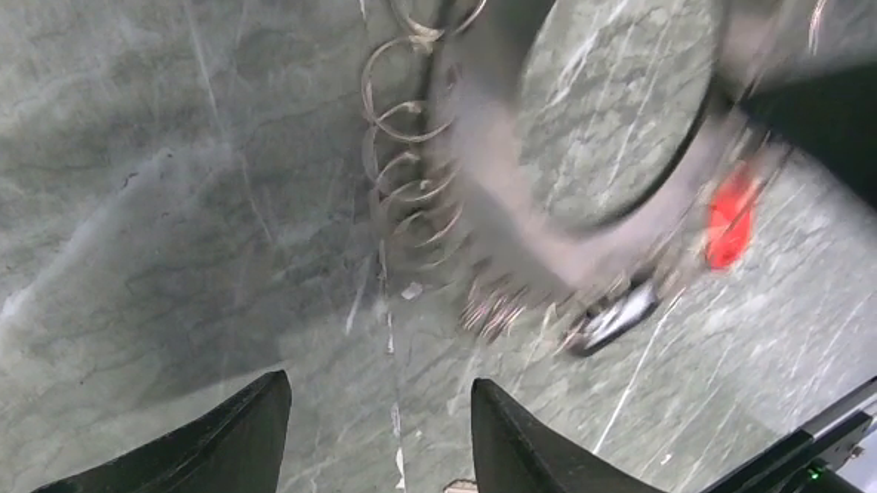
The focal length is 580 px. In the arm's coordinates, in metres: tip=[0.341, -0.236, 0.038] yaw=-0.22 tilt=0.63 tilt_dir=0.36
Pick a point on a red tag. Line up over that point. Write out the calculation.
Red tag: pixel (731, 210)
Spot straight below the gripper: (336, 340)
Error right in the image: about 0.179 m
Error up in the image: about 0.007 m
Image right, in the arm's axes = (cos(yaw), sin(yaw)) = (cos(-0.22), sin(-0.22)) = (0.976, -0.218)
Image up, in the arm's axes = (-sin(yaw), cos(yaw)) = (0.218, 0.976)
Move = error right * image right + error up * image up = 0.179 * (0.976, -0.218) + 0.007 * (0.218, 0.976) = (0.176, -0.032) m
New position = tip + move = (0.341, -0.236) + (0.176, -0.032) = (0.517, -0.268) m
Distance to move = sqrt(0.176^2 + (-0.032)^2) = 0.179 m
Lined up to begin with (within 0.02 m)? 0.179 >= 0.02, so no
